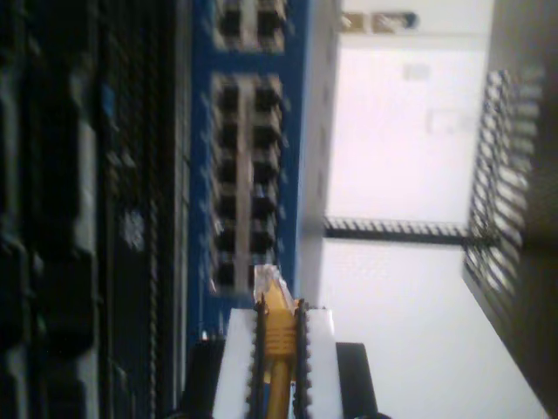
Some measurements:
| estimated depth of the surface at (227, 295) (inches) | 8.3 |
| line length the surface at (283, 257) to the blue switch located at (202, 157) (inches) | 1.9 |
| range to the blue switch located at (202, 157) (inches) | 7.9 |
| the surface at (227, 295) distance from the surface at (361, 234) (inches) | 27.8 |
